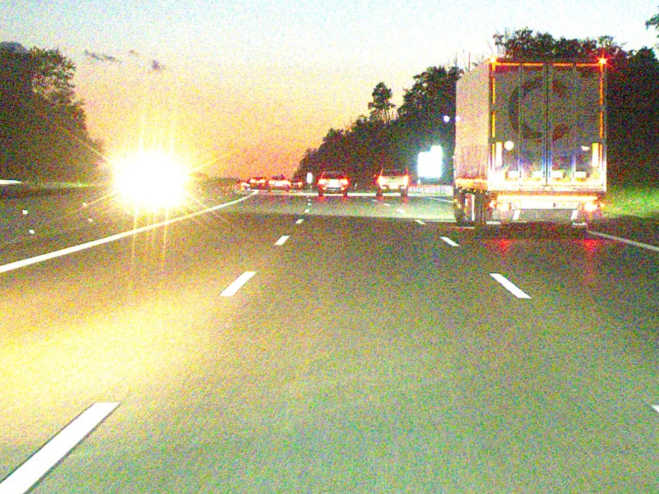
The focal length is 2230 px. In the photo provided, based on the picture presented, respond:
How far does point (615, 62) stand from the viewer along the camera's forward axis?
157ft

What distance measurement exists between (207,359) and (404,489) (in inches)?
279

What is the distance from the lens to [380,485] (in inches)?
425

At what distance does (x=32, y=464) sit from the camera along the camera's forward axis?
37.8ft

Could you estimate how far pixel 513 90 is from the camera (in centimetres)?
4740

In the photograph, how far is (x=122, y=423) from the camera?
13.3m

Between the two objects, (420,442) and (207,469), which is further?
(420,442)

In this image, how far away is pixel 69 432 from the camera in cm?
1296

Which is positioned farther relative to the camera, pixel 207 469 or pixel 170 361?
pixel 170 361

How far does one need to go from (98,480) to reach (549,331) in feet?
33.8

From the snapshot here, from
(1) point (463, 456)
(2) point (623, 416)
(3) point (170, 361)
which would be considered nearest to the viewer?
(1) point (463, 456)

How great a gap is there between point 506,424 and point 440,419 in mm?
494

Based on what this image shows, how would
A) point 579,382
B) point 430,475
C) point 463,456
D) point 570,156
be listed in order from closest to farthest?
1. point 430,475
2. point 463,456
3. point 579,382
4. point 570,156

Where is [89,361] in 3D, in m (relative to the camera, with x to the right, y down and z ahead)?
(-1.87, 0.89, 17.45)

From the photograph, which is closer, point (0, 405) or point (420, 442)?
point (420, 442)

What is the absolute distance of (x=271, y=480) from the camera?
1096 centimetres

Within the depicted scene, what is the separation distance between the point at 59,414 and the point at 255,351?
16.3 ft

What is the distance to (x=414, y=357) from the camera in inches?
706

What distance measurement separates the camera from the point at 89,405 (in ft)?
47.2

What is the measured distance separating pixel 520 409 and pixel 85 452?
3.40 metres

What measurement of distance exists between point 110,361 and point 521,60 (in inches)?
1224

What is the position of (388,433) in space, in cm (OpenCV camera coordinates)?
(34, 107, 1289)

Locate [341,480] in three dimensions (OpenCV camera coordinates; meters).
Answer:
(0.06, 1.14, 10.99)
